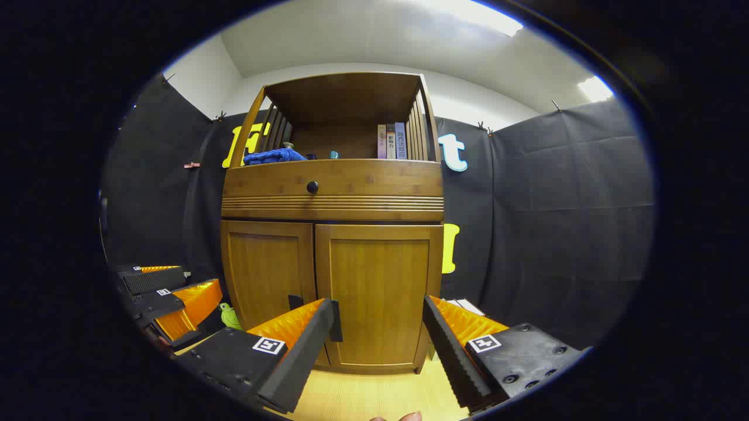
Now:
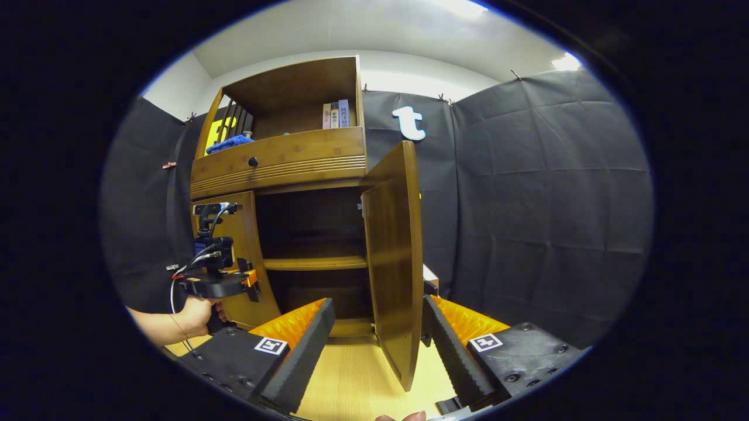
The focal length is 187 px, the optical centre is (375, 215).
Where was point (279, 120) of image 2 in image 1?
[323, 135]
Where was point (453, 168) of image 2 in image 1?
[490, 202]
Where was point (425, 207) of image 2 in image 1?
[460, 241]
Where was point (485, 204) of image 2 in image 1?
[519, 240]
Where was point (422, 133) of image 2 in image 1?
[464, 164]
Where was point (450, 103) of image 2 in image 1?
[489, 132]
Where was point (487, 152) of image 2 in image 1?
[525, 188]
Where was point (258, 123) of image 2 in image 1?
[297, 134]
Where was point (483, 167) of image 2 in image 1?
[520, 202]
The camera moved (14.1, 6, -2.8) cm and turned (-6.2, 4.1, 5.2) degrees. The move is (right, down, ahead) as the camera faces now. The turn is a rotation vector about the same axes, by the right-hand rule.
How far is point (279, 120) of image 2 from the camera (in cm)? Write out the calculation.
Same point in image 1: (323, 135)
Lens distortion: too large to triangulate
Depth by eye: about 74.4 cm
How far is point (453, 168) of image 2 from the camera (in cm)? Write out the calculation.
Same point in image 1: (490, 202)
Lens distortion: too large to triangulate
Depth by eye: about 109.5 cm
